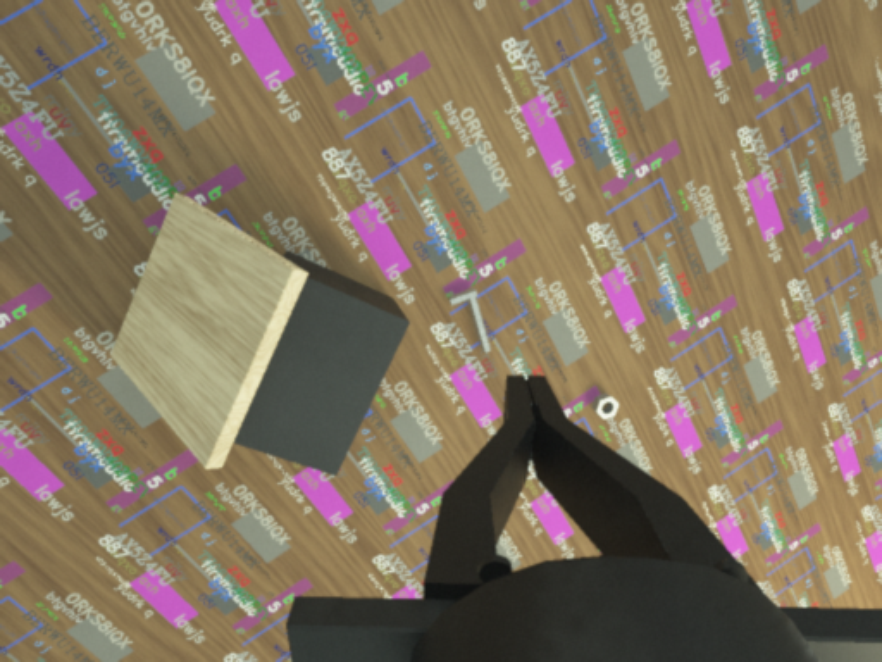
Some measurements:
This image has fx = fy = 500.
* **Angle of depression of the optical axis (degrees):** 71
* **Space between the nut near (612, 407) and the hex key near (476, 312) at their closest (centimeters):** 12
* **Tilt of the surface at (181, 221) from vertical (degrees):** 41
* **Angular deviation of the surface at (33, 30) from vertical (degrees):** 90
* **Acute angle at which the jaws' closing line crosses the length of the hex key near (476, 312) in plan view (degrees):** 72
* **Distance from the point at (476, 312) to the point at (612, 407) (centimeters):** 16
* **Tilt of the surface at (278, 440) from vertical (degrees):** 90
